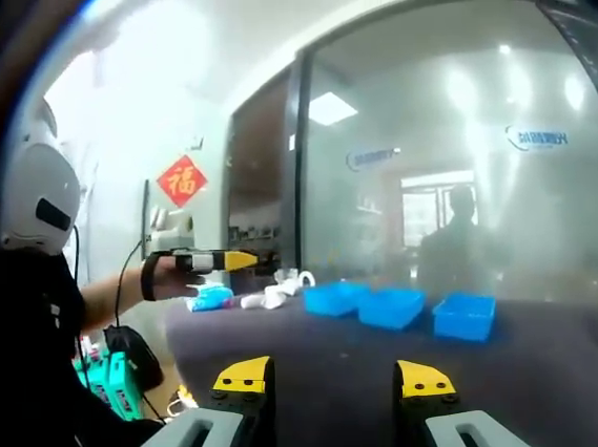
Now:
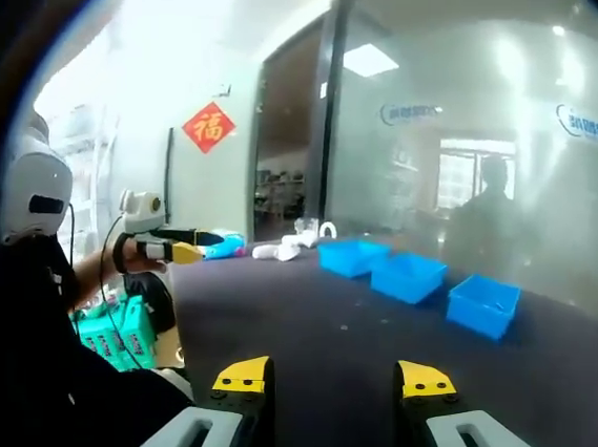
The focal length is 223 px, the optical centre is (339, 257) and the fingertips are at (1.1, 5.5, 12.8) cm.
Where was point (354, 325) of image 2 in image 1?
[351, 354]
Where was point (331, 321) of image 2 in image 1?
[327, 354]
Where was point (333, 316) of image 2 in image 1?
[328, 350]
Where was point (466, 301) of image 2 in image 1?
[449, 315]
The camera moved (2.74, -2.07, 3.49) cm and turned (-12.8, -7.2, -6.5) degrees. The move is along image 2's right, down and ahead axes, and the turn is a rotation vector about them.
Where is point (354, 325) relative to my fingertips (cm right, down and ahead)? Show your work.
In image 1: (351, 354)
Lens distortion: too large to triangulate
Depth ≈ 32.6 cm
Right of the camera ≈ 2.3 cm
Down from the camera ≈ 10.3 cm
Offset = (right, down, depth) - fingertips = (2.3, 10.3, 32.6) - (1.1, 5.5, 12.8) = (1.2, 4.8, 19.8) cm
Between the fingers? no
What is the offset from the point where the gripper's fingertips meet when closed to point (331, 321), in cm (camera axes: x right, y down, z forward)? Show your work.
In image 1: (327, 354)
Lens distortion: too large to triangulate
Depth ≈ 33.6 cm
Right of the camera ≈ -1.3 cm
Down from the camera ≈ 9.8 cm
Offset = (right, down, depth) - fingertips = (-1.3, 9.8, 33.6) - (1.1, 5.5, 12.8) = (-2.4, 4.3, 20.8) cm
Between the fingers? no
